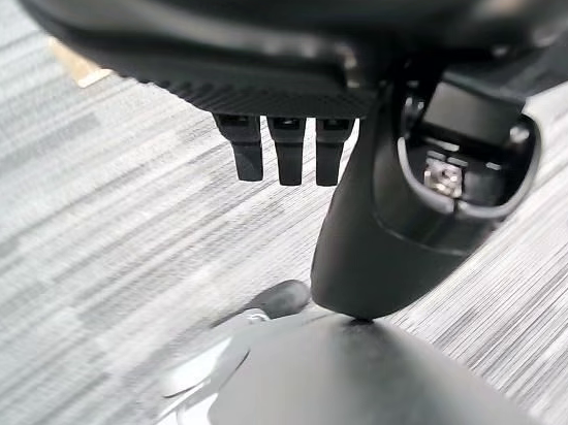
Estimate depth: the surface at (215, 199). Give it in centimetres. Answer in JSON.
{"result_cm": 61.9}

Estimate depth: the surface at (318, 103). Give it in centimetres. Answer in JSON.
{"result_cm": 7.1}

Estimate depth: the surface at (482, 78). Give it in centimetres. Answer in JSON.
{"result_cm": 5.2}

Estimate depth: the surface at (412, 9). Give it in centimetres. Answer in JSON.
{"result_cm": 4.8}

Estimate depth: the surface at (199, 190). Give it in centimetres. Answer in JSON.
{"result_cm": 62.0}

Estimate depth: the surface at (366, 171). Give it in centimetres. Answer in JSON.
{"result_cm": 6.8}

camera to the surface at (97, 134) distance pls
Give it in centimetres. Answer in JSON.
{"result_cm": 63.0}

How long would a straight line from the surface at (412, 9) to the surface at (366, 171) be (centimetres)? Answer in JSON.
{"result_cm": 3.0}

